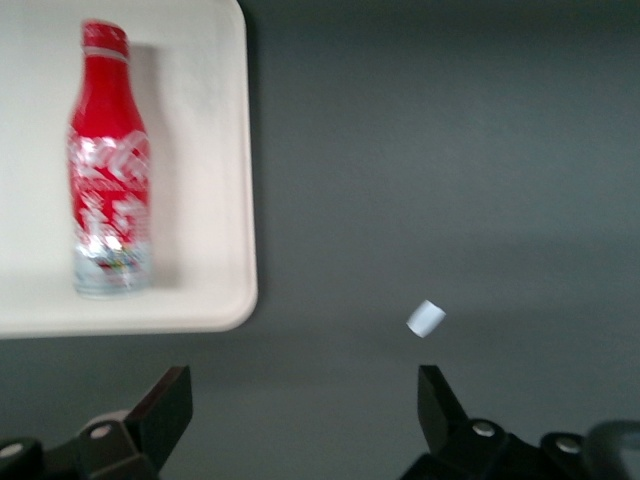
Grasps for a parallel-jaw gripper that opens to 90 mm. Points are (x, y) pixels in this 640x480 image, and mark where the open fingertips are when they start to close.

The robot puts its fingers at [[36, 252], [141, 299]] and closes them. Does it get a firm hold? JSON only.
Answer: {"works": false, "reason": "slips"}

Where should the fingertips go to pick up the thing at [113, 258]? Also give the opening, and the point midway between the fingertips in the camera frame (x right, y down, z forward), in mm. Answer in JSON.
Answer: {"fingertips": [[65, 182], [172, 165]], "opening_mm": 81, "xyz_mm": [-153, -50, 286]}

